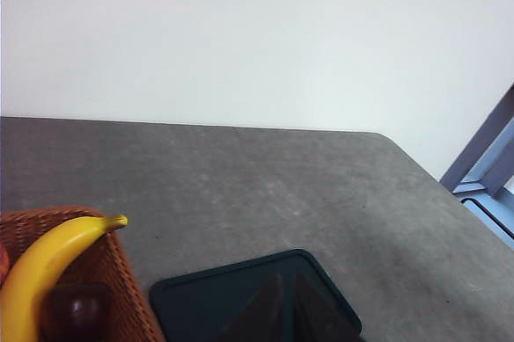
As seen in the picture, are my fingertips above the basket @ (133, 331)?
Yes.

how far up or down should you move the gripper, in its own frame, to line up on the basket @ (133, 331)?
192 millimetres down.

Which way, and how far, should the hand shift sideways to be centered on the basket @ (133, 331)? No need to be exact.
150 millimetres to the left.

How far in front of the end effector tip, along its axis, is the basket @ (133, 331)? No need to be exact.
209 millimetres.

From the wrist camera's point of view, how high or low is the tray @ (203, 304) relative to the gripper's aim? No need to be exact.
230 millimetres down.

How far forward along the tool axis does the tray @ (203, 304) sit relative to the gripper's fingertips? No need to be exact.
301 millimetres.

